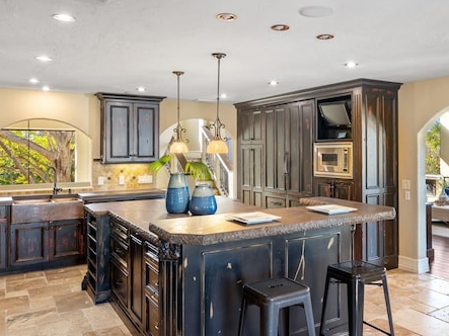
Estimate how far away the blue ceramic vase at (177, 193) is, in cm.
373.2
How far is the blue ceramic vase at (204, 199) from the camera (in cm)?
355.1
